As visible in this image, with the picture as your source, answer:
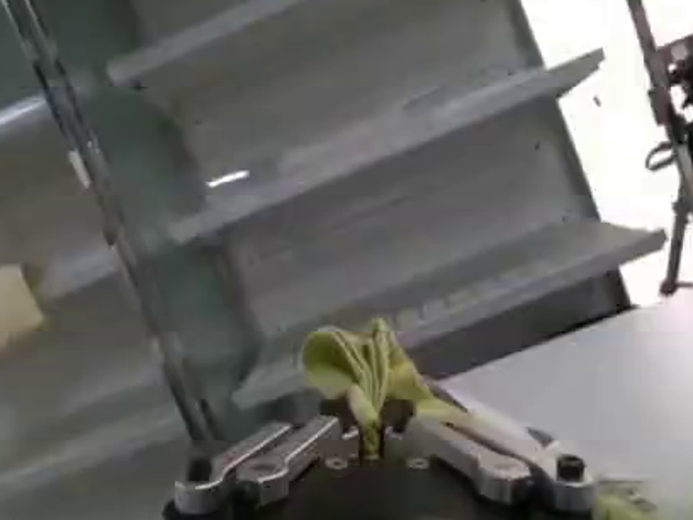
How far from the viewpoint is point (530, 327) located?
4.717 feet

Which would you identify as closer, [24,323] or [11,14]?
[11,14]

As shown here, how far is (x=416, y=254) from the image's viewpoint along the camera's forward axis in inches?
57.18

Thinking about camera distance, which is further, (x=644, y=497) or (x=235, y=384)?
(x=235, y=384)

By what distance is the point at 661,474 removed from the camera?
1.178ft

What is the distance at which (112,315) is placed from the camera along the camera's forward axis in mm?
1483

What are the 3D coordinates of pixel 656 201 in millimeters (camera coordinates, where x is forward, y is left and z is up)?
(1457, -796, 150)

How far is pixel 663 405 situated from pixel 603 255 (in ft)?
2.338

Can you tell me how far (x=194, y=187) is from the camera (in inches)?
57.00

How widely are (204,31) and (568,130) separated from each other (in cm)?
89.9

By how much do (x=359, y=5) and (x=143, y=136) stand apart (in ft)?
1.867

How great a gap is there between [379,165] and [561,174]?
0.457m

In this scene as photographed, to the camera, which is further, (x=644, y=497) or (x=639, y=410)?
(x=639, y=410)

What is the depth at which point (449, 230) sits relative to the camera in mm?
1444

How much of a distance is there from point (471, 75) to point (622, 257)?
61.4 centimetres

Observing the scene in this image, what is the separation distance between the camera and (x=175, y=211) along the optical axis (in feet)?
4.071

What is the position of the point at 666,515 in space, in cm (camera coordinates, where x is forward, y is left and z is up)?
(32.5, -18.6, -14.8)

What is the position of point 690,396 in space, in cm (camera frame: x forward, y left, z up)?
(42.8, -26.1, -10.4)

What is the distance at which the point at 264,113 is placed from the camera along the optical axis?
1.443m

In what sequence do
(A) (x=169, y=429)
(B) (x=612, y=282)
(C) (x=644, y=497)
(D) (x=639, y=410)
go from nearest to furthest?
(C) (x=644, y=497) → (D) (x=639, y=410) → (A) (x=169, y=429) → (B) (x=612, y=282)

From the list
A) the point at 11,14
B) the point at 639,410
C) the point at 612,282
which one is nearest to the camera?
the point at 639,410

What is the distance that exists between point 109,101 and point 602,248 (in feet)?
3.359

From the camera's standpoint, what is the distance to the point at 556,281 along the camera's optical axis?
1.094 m
